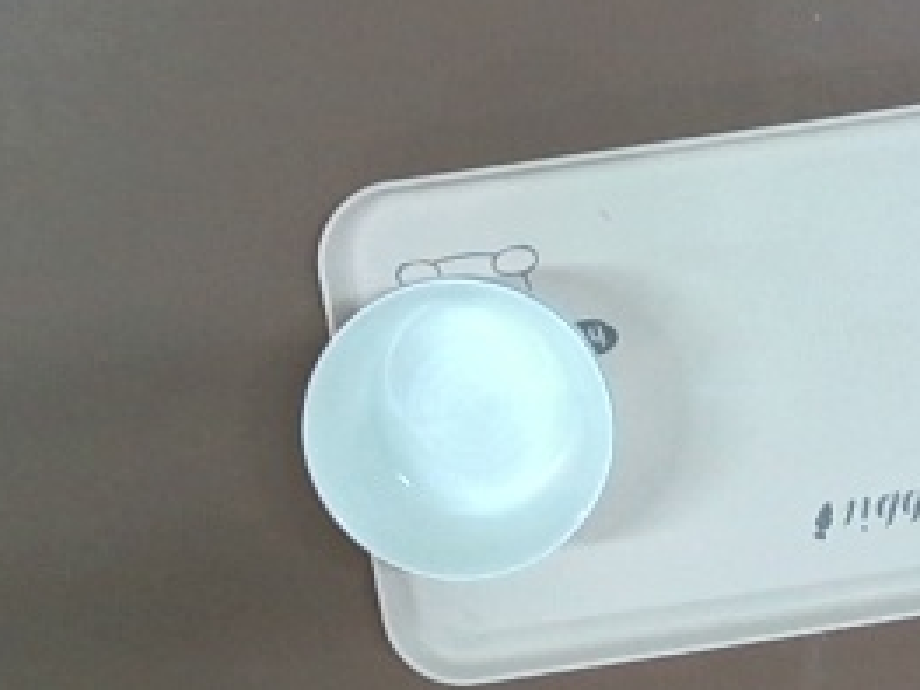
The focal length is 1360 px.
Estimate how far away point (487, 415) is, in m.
0.562
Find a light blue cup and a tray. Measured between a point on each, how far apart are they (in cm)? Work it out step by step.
Light blue cup: at (456, 404), depth ≈ 56.1 cm
Tray: at (820, 316), depth ≈ 57.9 cm
Gap in the image plane ≈ 15.6 cm
Depth gap = 57.9 - 56.1 = 1.8 cm
Straight-line distance = √(gap in the image plane² + depth gap²) = √(15.6² + 1.8²) = 15.7 cm
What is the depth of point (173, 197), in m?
0.563
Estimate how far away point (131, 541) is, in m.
0.583
